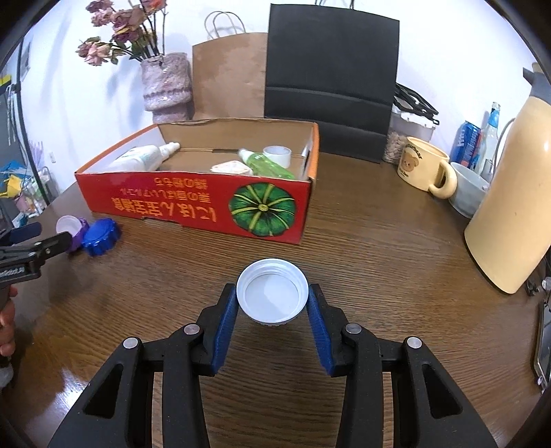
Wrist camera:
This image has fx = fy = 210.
(1) camera to point [230, 155] distance pls
Solution: approx. 36.0 cm
(2) What's the z-distance of point [422, 298] from the camera?
Solution: approx. 15.3 cm
(3) Depth reading at point [430, 115]?
Solution: approx. 28.8 cm
